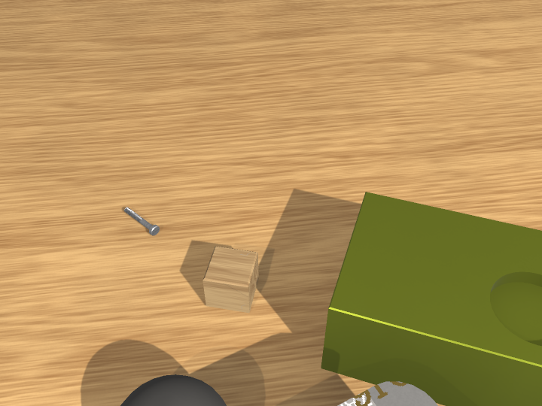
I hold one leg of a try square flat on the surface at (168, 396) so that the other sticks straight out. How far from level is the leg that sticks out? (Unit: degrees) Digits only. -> 77
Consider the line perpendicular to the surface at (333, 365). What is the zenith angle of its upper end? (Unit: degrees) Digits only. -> 90
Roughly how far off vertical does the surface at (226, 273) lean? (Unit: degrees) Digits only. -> 90
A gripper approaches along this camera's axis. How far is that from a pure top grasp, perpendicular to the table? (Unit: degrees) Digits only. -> 46
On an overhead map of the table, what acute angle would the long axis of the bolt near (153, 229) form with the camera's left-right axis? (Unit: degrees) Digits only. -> 41
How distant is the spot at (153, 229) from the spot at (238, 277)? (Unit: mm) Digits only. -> 66
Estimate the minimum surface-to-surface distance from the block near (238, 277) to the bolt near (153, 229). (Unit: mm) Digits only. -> 42
